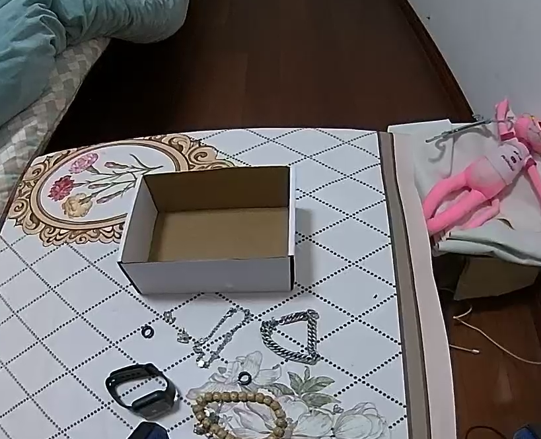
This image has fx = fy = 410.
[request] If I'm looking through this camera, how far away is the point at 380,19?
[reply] ~176.0 centimetres
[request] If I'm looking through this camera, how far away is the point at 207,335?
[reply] ~41.3 centimetres
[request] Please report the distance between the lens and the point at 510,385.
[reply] ~74.1 centimetres
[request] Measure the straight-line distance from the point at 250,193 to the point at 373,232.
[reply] ~15.4 centimetres
